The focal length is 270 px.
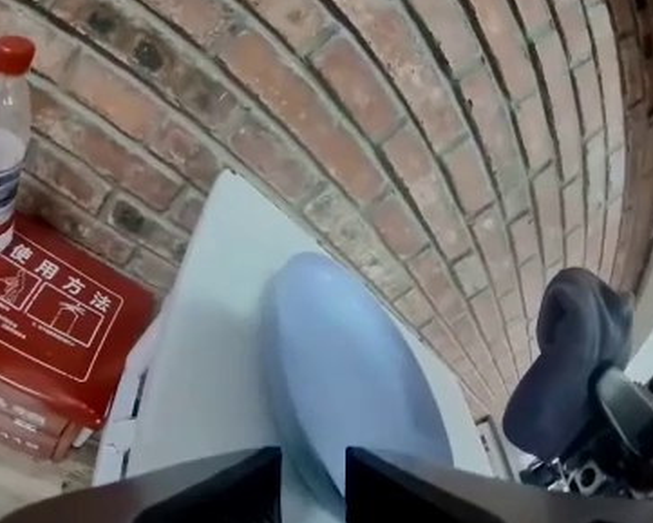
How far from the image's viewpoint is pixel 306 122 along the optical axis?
28.7 cm

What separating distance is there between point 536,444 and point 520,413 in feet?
0.091

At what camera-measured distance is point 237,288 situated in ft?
0.584

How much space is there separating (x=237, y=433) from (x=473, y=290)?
516 millimetres

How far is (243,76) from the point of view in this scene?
0.812 ft

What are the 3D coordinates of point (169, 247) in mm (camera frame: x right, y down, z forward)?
(-209, -26, 338)

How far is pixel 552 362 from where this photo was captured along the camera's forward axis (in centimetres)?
14.8

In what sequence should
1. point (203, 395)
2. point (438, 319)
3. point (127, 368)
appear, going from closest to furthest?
point (203, 395) < point (127, 368) < point (438, 319)

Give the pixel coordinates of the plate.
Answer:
(342, 370)

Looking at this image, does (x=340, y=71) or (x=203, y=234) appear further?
(x=340, y=71)

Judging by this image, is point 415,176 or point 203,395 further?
point 415,176

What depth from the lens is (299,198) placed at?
1.107 feet

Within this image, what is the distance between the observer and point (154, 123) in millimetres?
252

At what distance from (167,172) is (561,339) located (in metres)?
0.394

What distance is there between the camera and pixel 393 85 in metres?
0.276

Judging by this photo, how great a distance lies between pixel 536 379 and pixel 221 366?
0.673 feet

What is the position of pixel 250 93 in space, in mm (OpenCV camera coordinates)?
(-73, -172, 258)

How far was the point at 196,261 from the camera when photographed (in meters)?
0.161
